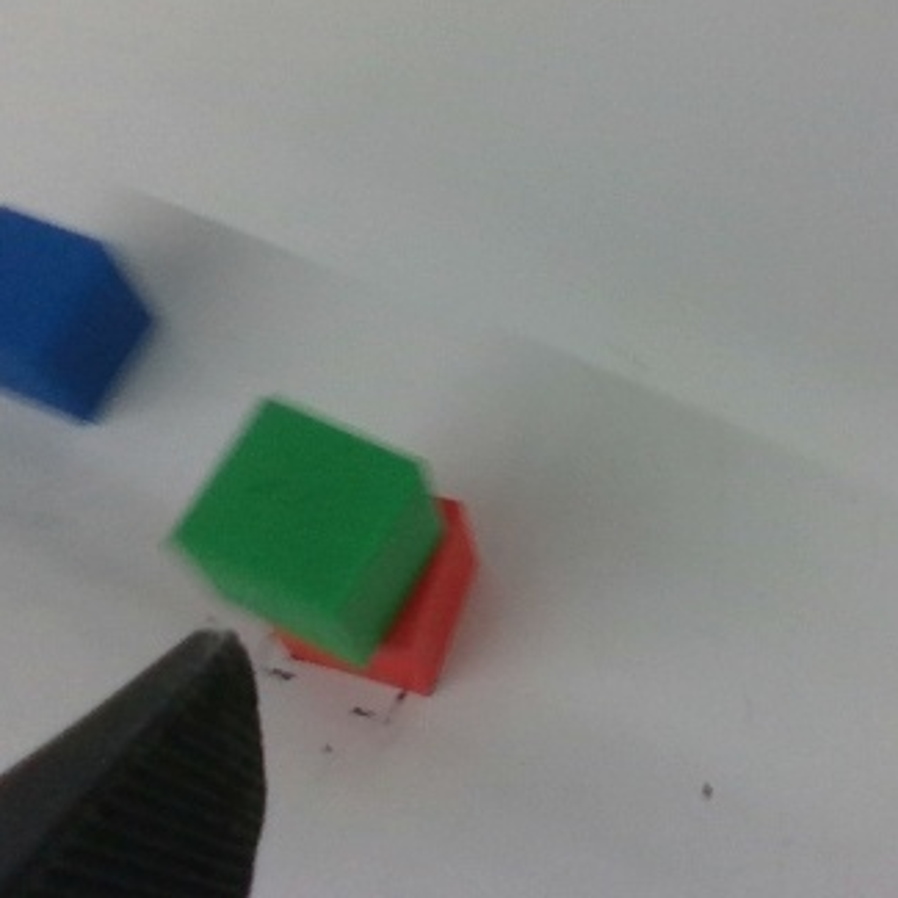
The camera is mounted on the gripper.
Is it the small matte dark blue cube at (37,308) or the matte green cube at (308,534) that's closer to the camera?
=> matte green cube
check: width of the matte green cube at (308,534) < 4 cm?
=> nope
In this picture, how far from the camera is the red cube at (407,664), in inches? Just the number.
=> 15.3
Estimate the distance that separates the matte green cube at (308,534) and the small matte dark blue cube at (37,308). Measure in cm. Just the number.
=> 15.7
